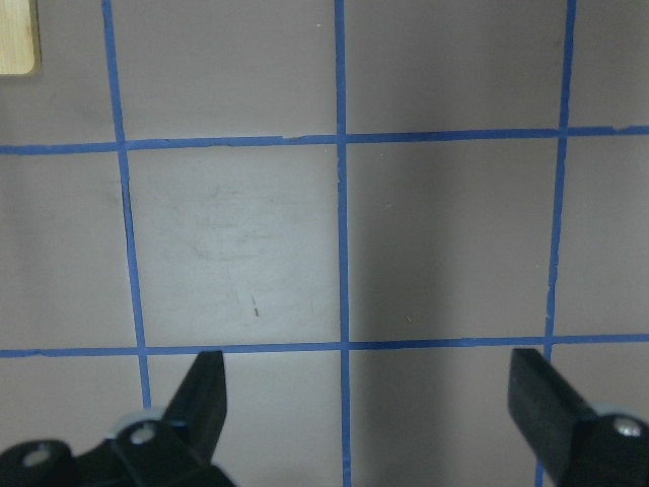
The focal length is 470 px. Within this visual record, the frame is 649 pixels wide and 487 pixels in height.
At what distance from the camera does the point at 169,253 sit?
0.541 m

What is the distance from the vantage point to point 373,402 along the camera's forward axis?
0.577m

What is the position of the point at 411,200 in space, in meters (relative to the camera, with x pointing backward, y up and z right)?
(-0.529, 0.046, 0.087)

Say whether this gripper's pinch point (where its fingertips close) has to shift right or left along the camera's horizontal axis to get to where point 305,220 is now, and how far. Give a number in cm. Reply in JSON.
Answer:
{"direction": "left", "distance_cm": 4.2}

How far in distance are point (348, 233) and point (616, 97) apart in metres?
0.322

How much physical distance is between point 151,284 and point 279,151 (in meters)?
0.213

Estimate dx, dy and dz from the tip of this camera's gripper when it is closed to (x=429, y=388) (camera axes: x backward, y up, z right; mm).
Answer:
(-414, -138, 105)

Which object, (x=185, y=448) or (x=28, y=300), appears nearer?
(x=185, y=448)

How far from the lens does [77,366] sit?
56.9 centimetres

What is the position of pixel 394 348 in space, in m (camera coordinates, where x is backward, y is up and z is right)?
(-0.564, -0.127, 0.074)

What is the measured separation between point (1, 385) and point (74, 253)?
196 millimetres

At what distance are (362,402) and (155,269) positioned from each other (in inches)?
11.49

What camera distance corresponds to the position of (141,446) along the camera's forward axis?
0.094 m

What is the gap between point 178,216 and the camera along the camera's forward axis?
0.533m

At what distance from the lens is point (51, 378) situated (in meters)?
0.572

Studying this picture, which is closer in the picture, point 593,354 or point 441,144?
point 441,144

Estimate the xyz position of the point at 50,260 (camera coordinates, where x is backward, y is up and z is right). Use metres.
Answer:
(-0.543, -0.021, -0.324)

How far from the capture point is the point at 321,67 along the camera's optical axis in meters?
0.501

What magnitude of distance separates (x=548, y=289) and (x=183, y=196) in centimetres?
43.0

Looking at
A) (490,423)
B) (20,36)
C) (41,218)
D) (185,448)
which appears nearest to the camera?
(185,448)

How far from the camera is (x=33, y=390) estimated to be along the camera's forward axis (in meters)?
0.575

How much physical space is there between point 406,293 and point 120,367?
0.353 m

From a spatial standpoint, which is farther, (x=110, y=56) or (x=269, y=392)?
(x=269, y=392)

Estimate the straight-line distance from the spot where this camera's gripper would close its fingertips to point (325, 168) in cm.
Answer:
38.2

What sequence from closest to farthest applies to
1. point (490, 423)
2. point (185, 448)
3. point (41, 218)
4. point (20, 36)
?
point (185, 448) < point (20, 36) < point (41, 218) < point (490, 423)

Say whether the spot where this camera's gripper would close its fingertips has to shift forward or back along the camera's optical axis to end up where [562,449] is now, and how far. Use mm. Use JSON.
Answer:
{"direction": "back", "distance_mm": 50}

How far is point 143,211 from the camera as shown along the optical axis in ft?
1.744
